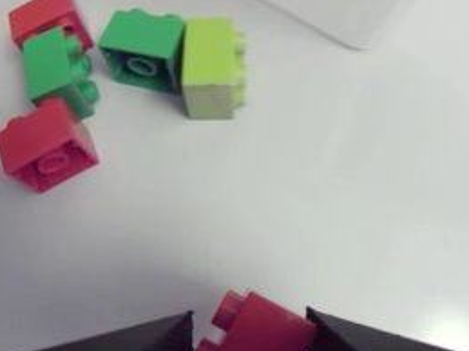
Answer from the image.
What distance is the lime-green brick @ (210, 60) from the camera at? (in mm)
Close to 144 millimetres.

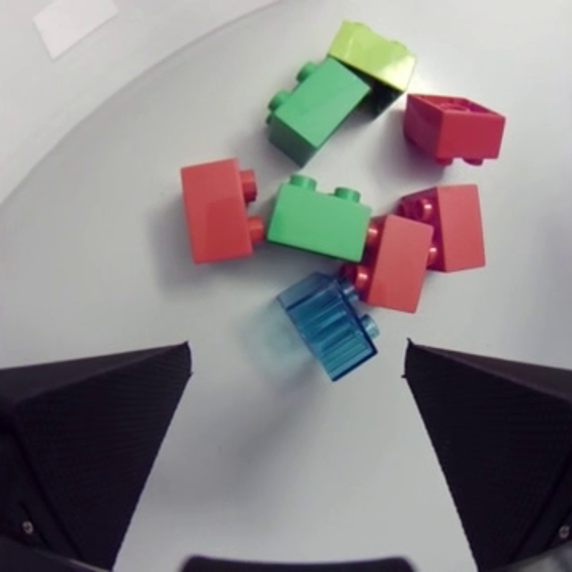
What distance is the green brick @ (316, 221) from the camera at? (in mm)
Close to 115 millimetres.

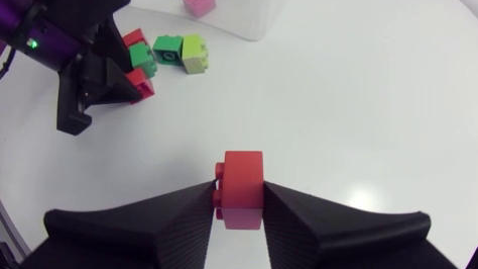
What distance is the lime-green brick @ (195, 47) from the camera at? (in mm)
Close to 224 millimetres.

